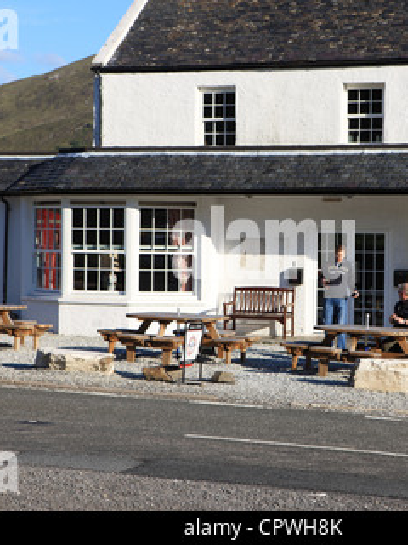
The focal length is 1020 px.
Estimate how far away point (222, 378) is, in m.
14.72
